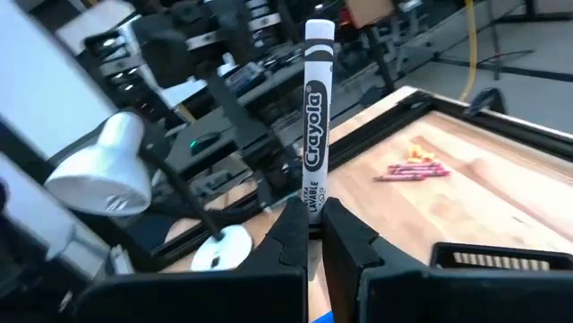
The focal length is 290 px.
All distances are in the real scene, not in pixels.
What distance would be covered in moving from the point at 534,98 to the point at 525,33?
1.115m

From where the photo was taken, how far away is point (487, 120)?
1.617 ft

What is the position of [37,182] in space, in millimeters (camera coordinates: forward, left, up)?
(524, 466, -39)

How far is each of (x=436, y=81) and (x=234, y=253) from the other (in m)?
2.641

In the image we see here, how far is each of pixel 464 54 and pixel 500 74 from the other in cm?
66.3

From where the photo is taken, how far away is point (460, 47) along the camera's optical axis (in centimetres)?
288.7

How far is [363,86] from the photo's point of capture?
324.9cm

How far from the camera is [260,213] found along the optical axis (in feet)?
2.096

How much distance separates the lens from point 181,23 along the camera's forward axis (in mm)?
282

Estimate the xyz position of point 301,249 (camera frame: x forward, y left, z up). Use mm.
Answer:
(66, -2, -20)

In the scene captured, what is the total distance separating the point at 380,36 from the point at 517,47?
3.941 feet

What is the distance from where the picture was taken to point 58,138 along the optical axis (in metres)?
2.658

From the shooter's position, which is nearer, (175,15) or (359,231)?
(359,231)

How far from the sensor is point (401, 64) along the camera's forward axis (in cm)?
311.1

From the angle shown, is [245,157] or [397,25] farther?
[397,25]

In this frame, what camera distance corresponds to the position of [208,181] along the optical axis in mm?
3125

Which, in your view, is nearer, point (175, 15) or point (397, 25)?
point (175, 15)
